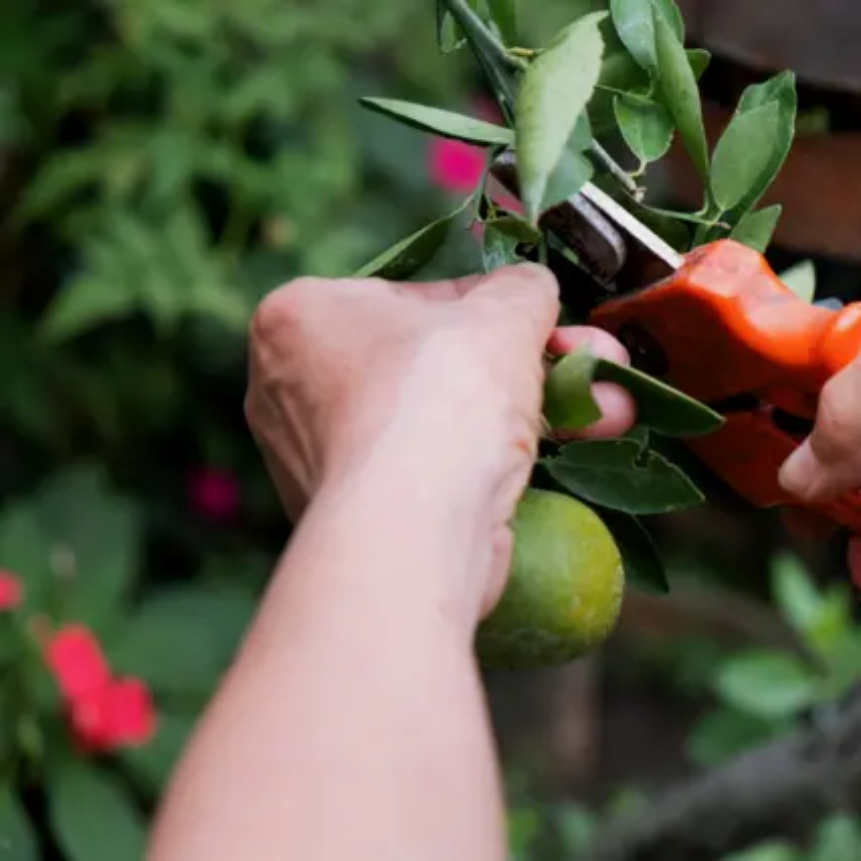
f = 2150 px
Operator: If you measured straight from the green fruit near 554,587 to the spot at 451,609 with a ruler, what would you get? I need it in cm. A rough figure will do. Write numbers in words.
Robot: five centimetres
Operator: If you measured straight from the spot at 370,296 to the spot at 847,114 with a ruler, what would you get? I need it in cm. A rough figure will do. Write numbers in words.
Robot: twenty-seven centimetres
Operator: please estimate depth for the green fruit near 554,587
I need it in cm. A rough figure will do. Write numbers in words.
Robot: forty-seven centimetres
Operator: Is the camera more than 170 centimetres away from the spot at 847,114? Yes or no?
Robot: no
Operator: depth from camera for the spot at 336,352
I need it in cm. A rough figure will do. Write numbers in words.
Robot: forty-seven centimetres
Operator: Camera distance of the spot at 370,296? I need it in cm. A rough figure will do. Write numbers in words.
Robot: forty-eight centimetres
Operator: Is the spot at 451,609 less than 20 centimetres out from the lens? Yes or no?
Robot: no
